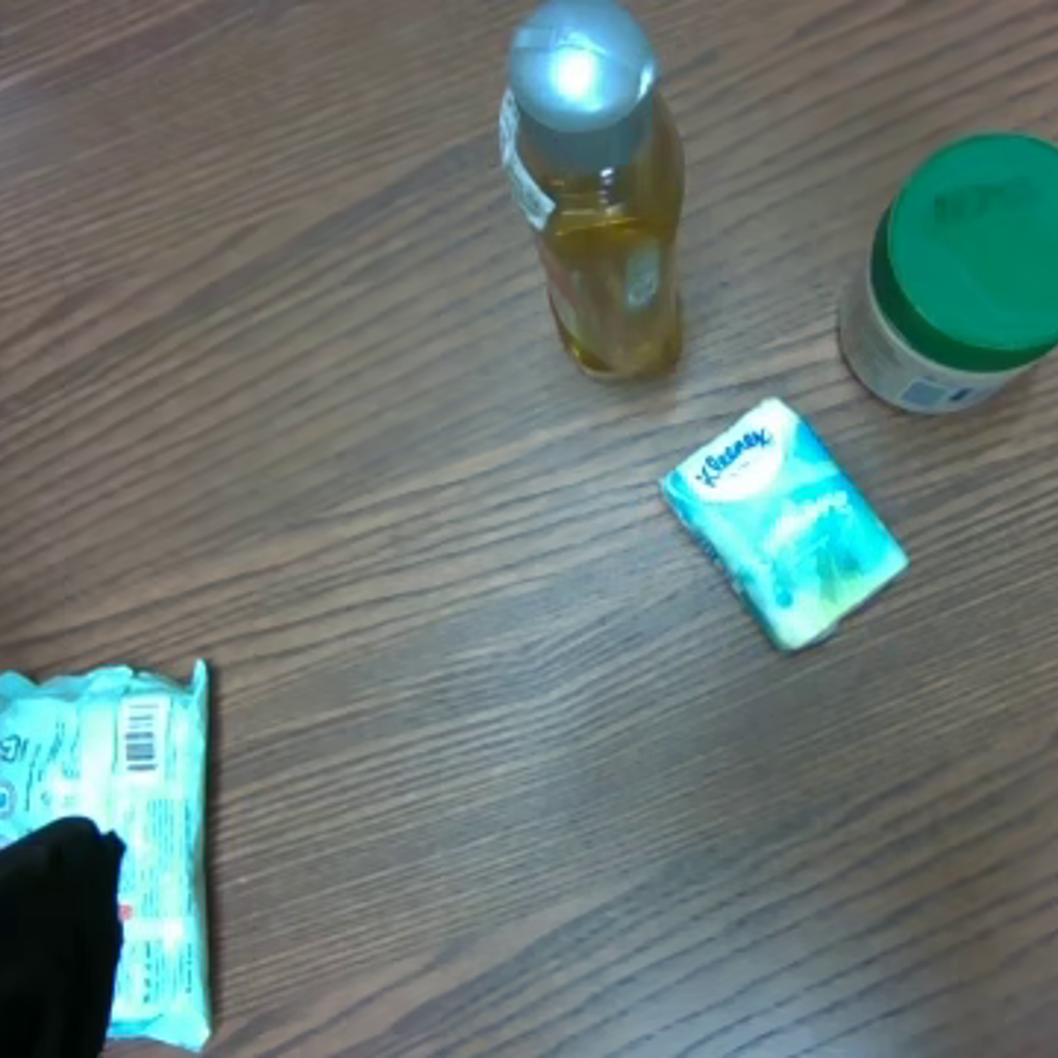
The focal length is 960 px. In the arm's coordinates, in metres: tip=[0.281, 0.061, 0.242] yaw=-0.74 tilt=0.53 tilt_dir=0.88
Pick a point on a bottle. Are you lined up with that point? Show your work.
Bottle: pixel (586, 127)
Where the gripper would land: (644, 696)
Gap right in the picture ≈ -0.011 m
Gap up in the picture ≈ 0.131 m
Picture right, in the arm's axes = (cos(yaw), sin(yaw)) = (cos(-0.74), sin(-0.74)) = (0.738, -0.674)
Picture up, in the arm's axes = (-sin(yaw), cos(yaw)) = (0.674, 0.738)
Move = gap right × picture right + gap up × picture up = -0.011 × (0.738, -0.674) + 0.131 × (0.674, 0.738) = (0.080, 0.104) m
Goal = tip + move = (0.281, 0.061) + (0.080, 0.104) = (0.361, 0.165) m
Length of the move = √(0.080² + 0.104²) = 0.131 m
Lined up (within 0.02 m)? 0.131 ≥ 0.02, so no
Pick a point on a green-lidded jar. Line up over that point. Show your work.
Green-lidded jar: pixel (985, 280)
Where the gripper would land: (644, 696)
Gap right in the picture ≈ 0.098 m
Gap up in the picture ≈ 0.123 m
Picture right, in the arm's axes = (cos(yaw), sin(yaw)) = (cos(-0.74), sin(-0.74)) = (0.738, -0.674)
Picture up, in the arm's axes = (-sin(yaw), cos(yaw)) = (0.674, 0.738)
Move = gap right × picture right + gap up × picture up = 0.098 × (0.738, -0.674) + 0.123 × (0.674, 0.738) = (0.155, 0.025) m
Goal = tip + move = (0.281, 0.061) + (0.155, 0.025) = (0.436, 0.086) m
Length of the move = √(0.155² + 0.025²) = 0.157 m
Lined up already (within 0.02 m)? 0.157 ≥ 0.02, so no
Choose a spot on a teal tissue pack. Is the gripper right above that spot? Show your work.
Teal tissue pack: pixel (768, 504)
Where the gripper would land: (644, 696)
Gap right in the picture ≈ 0.042 m
Gap up in the picture ≈ 0.067 m
Picture right, in the arm's axes = (cos(yaw), sin(yaw)) = (cos(-0.74), sin(-0.74)) = (0.738, -0.674)
Picture up, in the arm's axes = (-sin(yaw), cos(yaw)) = (0.674, 0.738)
Move = gap right × picture right + gap up × picture up = 0.042 × (0.738, -0.674) + 0.067 × (0.674, 0.738) = (0.076, 0.021) m
Goal = tip + move = (0.281, 0.061) + (0.076, 0.021) = (0.357, 0.082) m
Length of the move = √(0.076² + 0.021²) = 0.079 m
Lined up (within 0.02 m)? 0.079 ≥ 0.02, so no
